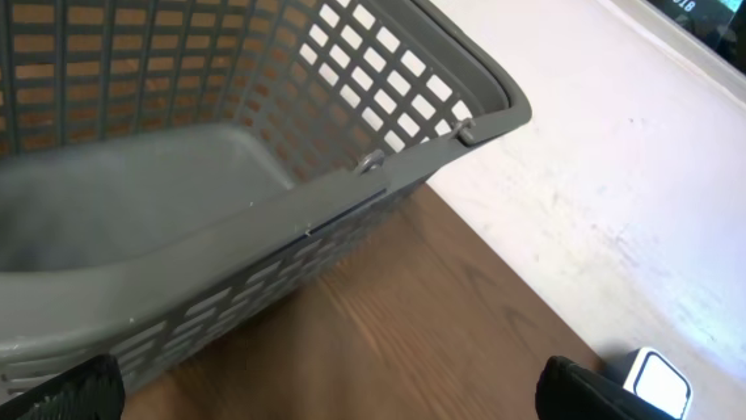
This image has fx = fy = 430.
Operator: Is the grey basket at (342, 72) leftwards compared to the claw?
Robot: No
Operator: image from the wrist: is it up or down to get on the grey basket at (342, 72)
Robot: Up
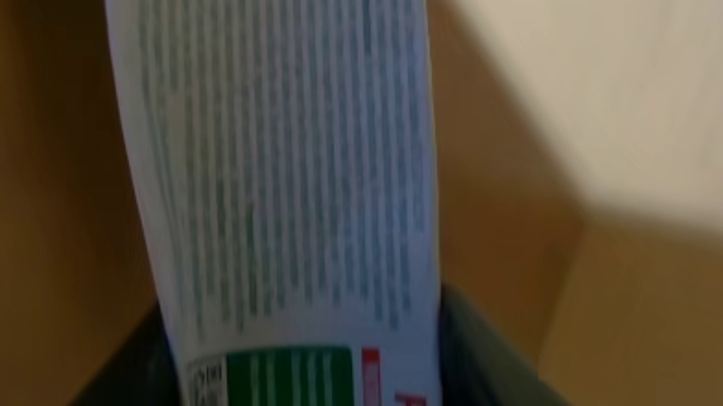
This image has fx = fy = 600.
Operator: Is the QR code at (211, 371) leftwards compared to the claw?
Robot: Yes
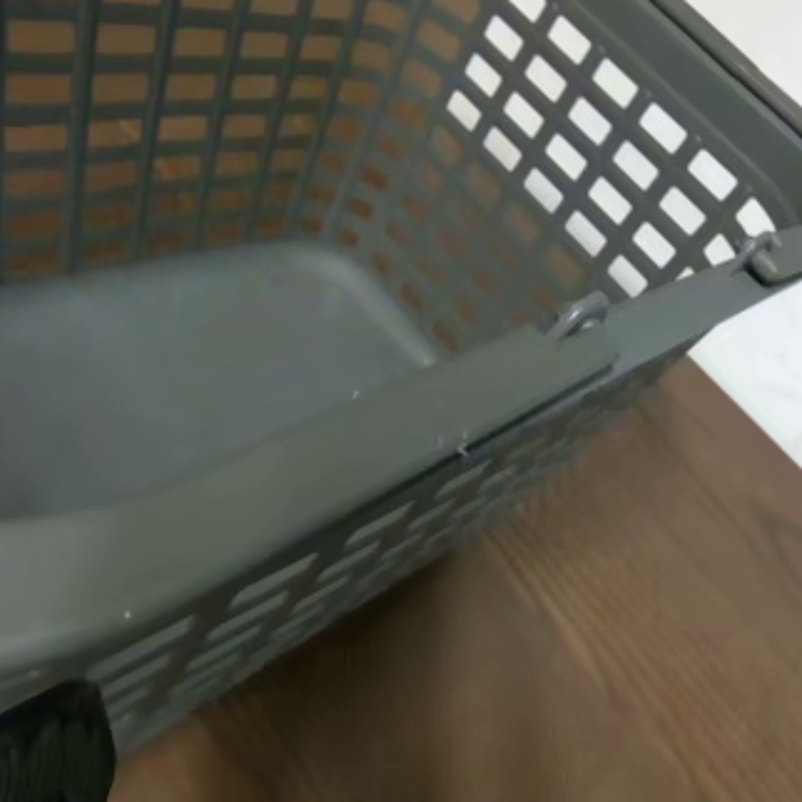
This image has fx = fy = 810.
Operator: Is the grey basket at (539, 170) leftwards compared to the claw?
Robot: No
